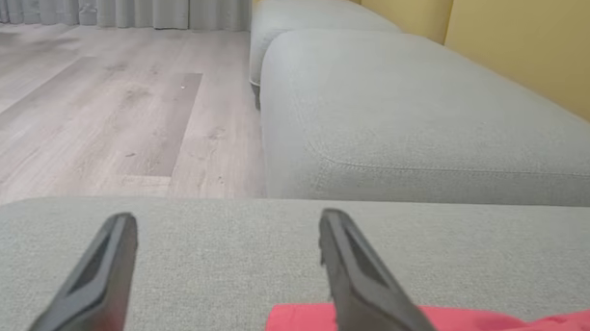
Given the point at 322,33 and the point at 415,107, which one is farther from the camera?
the point at 322,33

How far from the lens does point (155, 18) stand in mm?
3668

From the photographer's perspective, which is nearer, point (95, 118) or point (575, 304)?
point (575, 304)

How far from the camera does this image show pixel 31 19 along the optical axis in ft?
11.632

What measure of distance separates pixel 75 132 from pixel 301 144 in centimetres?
111.4

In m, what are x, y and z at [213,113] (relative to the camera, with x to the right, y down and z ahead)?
(-0.330, -0.212, 1.887)

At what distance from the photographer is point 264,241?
413 millimetres

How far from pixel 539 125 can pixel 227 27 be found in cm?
324.6

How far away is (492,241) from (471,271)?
0.222ft

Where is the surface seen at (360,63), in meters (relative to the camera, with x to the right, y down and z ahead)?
(0.150, -0.240, 1.160)

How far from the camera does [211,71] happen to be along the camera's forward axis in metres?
2.517

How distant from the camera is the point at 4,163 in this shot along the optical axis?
131.1cm

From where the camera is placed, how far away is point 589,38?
1030 millimetres

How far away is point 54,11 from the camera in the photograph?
3.546m

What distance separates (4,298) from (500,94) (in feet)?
3.100

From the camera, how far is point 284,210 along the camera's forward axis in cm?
48.0

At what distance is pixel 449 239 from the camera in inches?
17.45

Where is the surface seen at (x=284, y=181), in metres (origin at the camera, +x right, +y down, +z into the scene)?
(-0.018, 0.027, 0.792)

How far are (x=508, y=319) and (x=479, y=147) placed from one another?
1.554 ft

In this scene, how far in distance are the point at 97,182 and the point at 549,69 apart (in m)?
1.148

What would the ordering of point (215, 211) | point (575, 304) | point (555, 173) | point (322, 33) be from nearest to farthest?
point (575, 304), point (215, 211), point (555, 173), point (322, 33)

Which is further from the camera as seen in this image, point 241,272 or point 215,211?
point 215,211

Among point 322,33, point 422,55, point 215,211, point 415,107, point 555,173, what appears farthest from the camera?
point 322,33
